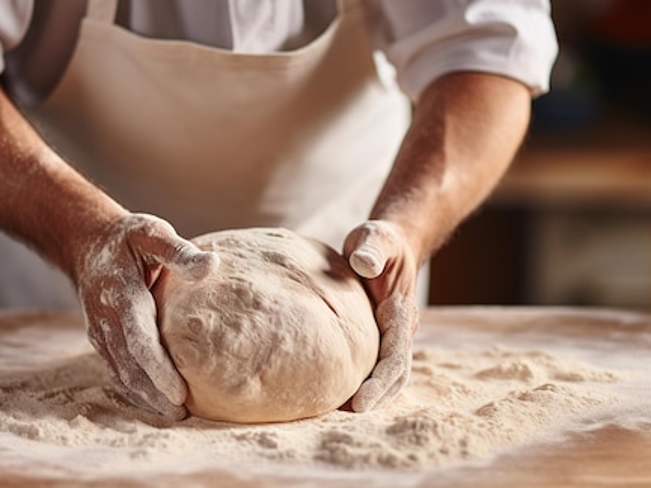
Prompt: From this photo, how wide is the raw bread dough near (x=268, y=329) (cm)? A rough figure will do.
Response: 19 centimetres.

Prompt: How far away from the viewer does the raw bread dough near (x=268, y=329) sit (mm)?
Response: 1598 millimetres.

